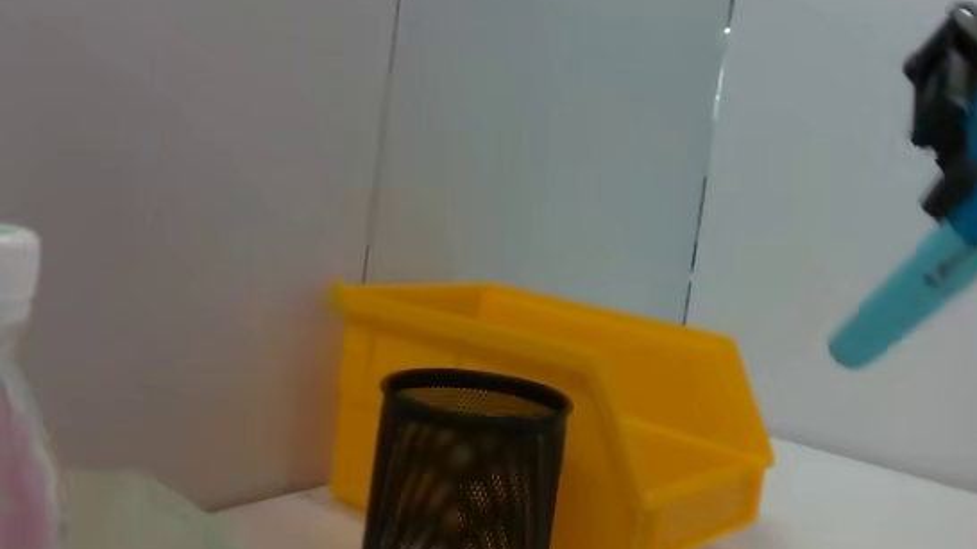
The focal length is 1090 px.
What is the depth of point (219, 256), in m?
0.561
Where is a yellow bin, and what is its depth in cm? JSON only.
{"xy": [609, 433], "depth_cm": 49.6}
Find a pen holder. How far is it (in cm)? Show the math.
Location: (457, 512)
Edges: (369, 501), (552, 524)
Span in pixels = sqrt((552 - 369)^2 + (524 - 501)^2) = 184 px
Physical span ≈ 7.6 cm
Distance = focal length * physical span / span in pixels = 1090 * 7.6 / 184 = 45.0 cm
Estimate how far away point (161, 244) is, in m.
0.533
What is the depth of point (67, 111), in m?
0.485
